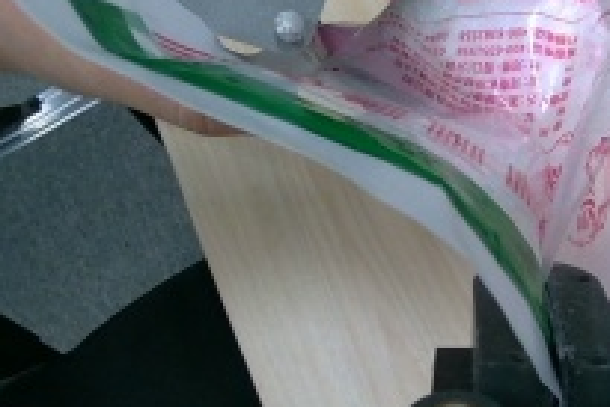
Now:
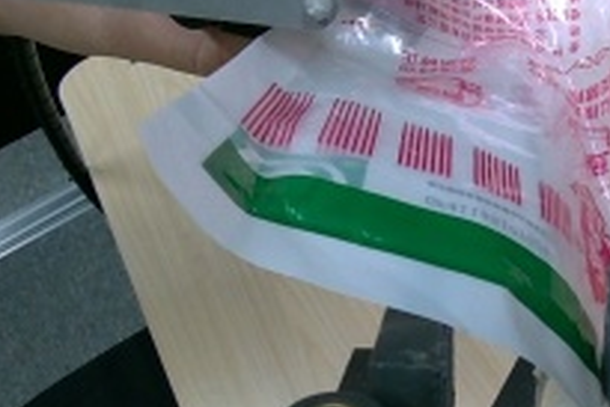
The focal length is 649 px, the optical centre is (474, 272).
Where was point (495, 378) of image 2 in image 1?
hidden
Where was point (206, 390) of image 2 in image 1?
[283, 371]
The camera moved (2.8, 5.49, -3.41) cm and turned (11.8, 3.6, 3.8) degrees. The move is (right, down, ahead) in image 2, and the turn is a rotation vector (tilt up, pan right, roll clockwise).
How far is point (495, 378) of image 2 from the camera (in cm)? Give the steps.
In image 1: hidden, so can't triangulate
Depth ~ 29.0 cm
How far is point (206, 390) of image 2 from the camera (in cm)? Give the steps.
In image 1: (283, 371)
Lens distortion: small
With the camera's turn undone = (283, 371) rotated by (-11.8, -3.6, -3.8) degrees = (237, 533)
Shift in y = 533 - 390 = 143 px
Pixels from centre = 533 - 272 = 261 px
Depth = (focal length * move down - pixels from centre * move ahead) / shift = (649 * 5.49 - 261 * (-3.41)) / 143 = (3563.01 - (-890.01)) / 143 = 4453.02 / 143 = 31.1 cm
